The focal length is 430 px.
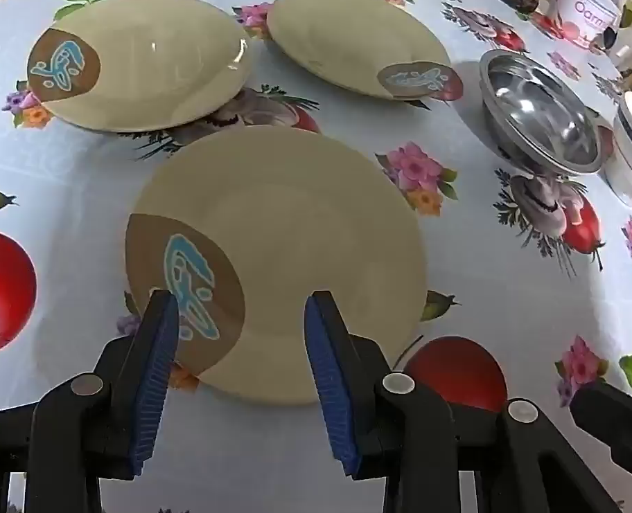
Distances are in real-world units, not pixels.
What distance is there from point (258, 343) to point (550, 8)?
0.636 metres

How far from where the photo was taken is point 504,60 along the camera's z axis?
0.991 ft

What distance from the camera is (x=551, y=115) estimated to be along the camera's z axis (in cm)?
32.3

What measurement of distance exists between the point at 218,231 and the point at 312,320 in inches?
4.35

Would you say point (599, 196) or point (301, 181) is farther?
point (599, 196)

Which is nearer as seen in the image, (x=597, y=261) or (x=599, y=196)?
(x=597, y=261)

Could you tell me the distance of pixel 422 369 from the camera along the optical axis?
0.207m

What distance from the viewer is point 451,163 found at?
27.9cm

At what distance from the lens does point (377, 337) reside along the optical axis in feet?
0.650

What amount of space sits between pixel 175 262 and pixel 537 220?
0.802ft

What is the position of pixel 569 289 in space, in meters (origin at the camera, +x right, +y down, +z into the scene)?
(0.178, 0.029, 0.260)

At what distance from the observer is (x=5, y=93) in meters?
0.210

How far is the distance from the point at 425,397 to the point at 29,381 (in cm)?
16.5

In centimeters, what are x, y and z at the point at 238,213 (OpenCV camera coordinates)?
(-3.9, -2.2, 21.4)

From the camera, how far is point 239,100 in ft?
0.836

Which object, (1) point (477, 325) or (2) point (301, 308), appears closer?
(2) point (301, 308)

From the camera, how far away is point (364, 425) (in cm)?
7.5

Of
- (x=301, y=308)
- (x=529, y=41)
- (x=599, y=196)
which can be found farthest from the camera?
(x=529, y=41)

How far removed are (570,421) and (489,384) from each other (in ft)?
0.238

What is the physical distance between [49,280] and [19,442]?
0.137m

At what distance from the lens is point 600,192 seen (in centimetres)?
32.3

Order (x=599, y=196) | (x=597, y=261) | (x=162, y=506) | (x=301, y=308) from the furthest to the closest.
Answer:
(x=599, y=196) → (x=597, y=261) → (x=301, y=308) → (x=162, y=506)

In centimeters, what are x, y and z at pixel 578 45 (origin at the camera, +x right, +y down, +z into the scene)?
(41.0, -28.5, 49.0)
